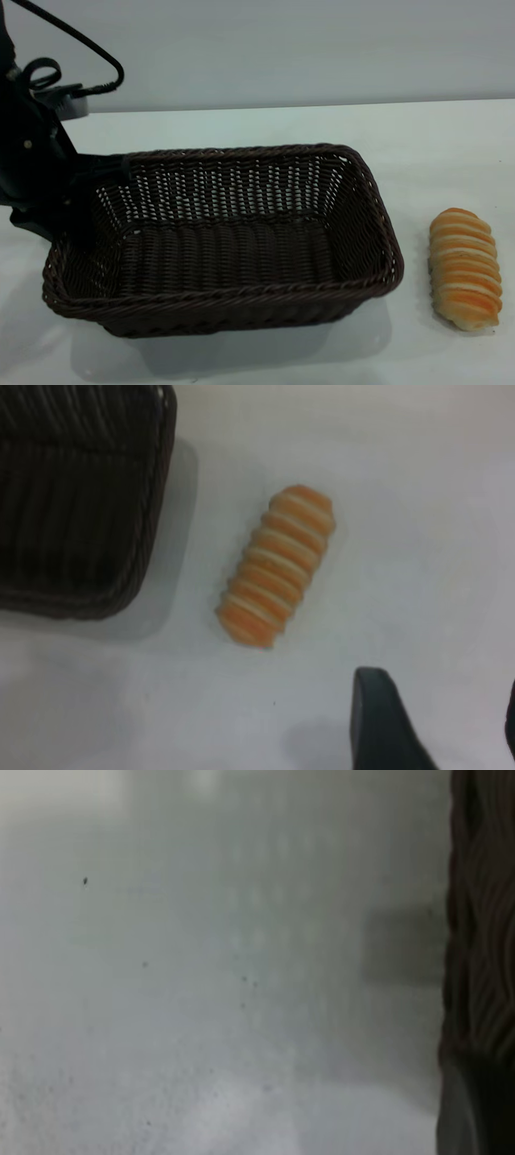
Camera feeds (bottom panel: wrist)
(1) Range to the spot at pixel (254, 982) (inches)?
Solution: 7.8 in.
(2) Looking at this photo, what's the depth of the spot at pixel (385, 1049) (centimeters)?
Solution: Estimated at 21.2 cm.
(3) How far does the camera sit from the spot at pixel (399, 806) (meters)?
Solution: Close to 0.189 m.
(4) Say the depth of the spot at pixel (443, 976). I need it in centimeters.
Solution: The spot at pixel (443, 976) sits about 20.6 cm away.
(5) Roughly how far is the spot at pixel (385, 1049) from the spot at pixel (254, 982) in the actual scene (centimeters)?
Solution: Estimated: 4.3 cm.
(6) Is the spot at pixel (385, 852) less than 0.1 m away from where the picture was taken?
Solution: no
